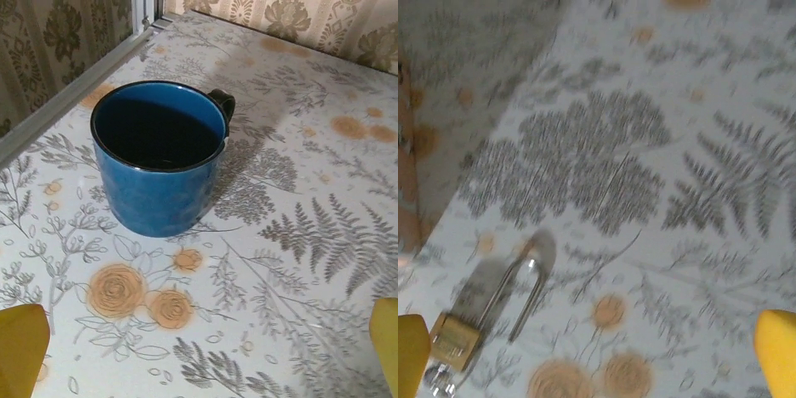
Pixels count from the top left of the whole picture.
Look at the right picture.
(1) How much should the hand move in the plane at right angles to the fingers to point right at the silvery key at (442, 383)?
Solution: 0.092m to the left, then 0.117m down
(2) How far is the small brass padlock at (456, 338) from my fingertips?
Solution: 0.144m
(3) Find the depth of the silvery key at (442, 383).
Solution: 0.205m
